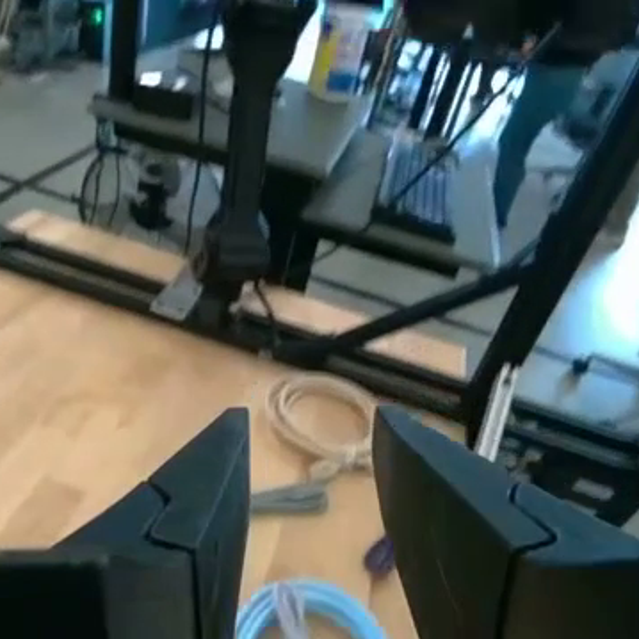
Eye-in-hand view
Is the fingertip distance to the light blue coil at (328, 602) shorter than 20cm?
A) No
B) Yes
A
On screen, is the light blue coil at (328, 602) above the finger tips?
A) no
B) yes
A
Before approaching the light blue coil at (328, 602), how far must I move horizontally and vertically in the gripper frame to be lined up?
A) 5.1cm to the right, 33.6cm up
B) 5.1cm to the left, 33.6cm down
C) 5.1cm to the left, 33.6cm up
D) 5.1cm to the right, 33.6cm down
D
